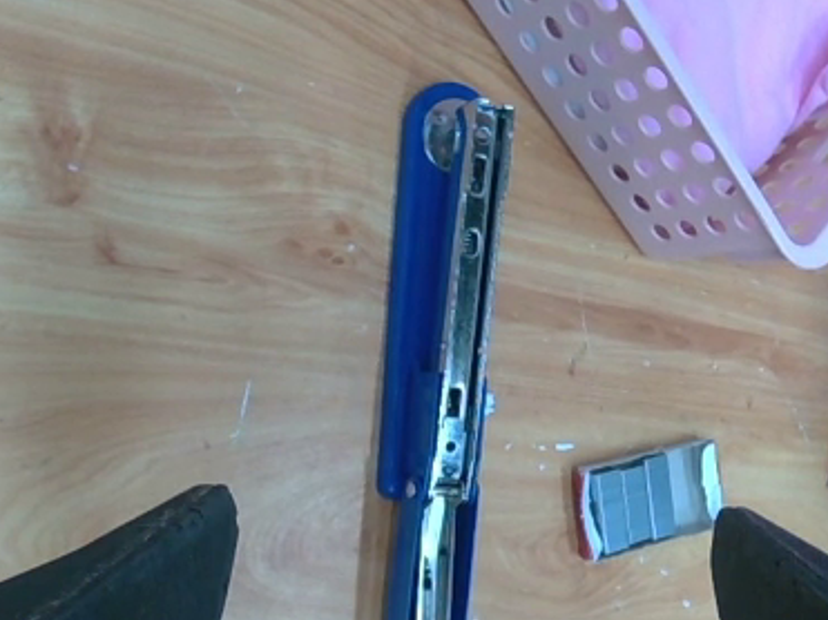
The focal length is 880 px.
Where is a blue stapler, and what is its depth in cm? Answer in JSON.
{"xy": [456, 137], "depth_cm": 30.4}
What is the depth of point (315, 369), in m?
0.307
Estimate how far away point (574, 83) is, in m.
0.311
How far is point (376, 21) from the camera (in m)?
0.310
